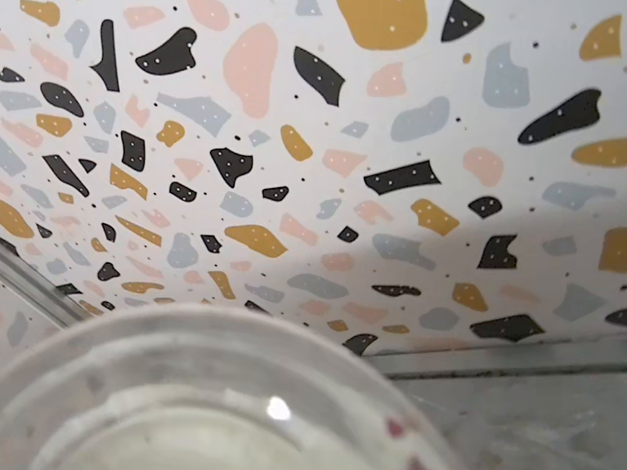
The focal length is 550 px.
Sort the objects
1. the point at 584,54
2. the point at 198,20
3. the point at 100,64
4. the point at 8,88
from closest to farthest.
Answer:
the point at 584,54
the point at 198,20
the point at 100,64
the point at 8,88

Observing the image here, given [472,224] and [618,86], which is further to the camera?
[472,224]

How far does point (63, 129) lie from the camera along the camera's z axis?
49.0cm

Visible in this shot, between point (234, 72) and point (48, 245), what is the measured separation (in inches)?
15.04

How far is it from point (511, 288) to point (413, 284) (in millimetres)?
79

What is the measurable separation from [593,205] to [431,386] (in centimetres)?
21.2

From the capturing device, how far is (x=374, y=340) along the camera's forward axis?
2.065 feet

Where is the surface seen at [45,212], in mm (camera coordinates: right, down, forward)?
(-315, -25, 596)

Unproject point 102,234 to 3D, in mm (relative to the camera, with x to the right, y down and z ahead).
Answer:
(-245, -1, 602)

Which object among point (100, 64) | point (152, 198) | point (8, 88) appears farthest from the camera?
point (152, 198)

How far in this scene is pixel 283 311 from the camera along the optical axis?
24.95 inches

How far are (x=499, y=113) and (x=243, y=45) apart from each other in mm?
175

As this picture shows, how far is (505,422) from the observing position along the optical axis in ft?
1.66

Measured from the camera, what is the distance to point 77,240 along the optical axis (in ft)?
2.04

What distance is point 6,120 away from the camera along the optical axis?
49.7cm

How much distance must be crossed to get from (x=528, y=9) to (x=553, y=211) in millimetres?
153

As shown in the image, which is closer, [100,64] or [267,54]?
[267,54]

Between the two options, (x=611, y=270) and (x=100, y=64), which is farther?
(x=611, y=270)

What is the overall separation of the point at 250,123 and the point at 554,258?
0.26 metres

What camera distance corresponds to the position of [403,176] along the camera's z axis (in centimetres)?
45.7

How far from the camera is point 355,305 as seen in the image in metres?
0.59

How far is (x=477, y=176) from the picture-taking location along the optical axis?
44.3 centimetres

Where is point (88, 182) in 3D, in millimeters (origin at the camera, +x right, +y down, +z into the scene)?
(-235, -52, 541)
